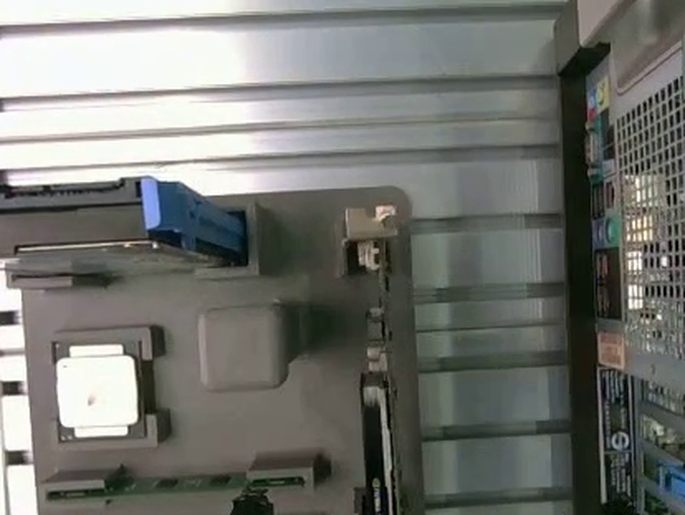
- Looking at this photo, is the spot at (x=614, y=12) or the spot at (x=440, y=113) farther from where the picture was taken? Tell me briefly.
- It would be the spot at (x=440, y=113).
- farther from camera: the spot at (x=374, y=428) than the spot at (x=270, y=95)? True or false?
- false
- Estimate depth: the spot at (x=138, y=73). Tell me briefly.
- Approximately 39 cm.
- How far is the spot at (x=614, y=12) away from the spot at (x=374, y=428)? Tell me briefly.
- My estimate is 21 cm.
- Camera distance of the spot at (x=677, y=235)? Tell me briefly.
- The camera is 25 cm from the spot at (x=677, y=235).
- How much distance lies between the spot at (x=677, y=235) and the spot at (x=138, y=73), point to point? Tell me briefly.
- I get 30 cm.
